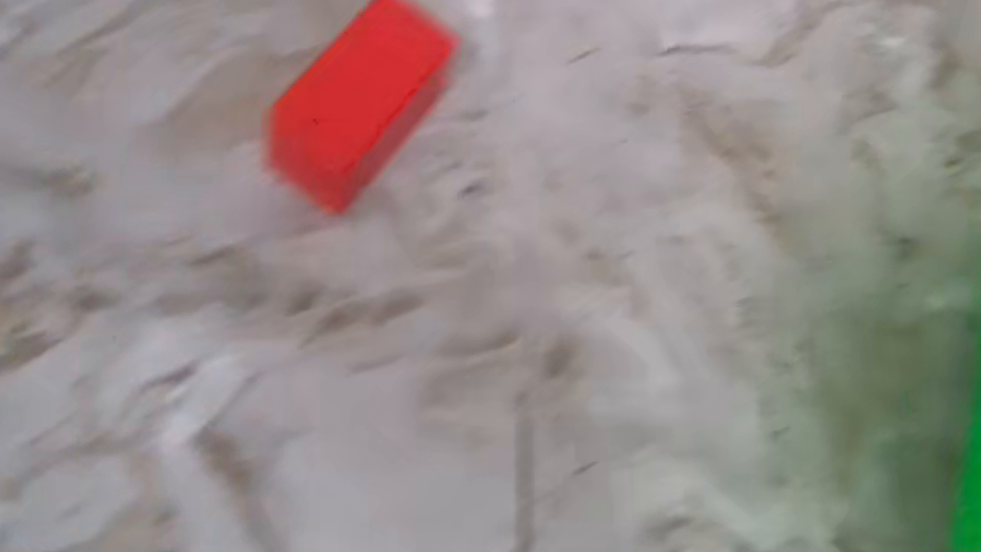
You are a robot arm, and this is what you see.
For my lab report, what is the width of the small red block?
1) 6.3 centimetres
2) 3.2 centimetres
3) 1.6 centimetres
2
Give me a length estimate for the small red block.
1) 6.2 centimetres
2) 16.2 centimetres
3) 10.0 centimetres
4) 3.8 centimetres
1
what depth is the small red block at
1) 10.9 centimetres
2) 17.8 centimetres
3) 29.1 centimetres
3
